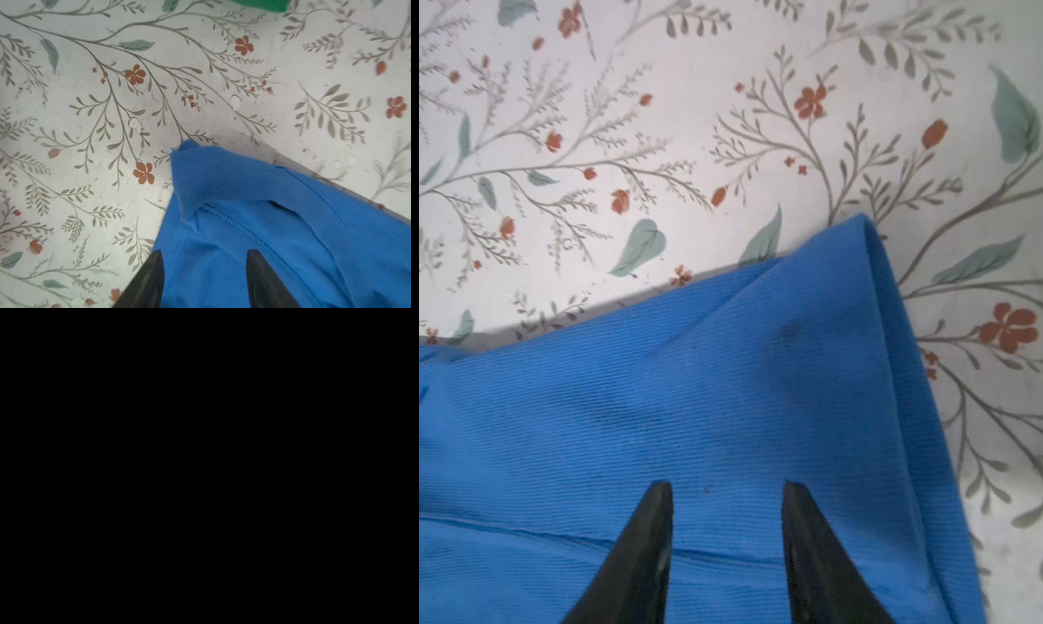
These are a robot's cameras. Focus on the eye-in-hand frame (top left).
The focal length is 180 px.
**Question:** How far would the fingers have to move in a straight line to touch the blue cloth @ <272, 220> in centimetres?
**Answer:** 7.0 cm

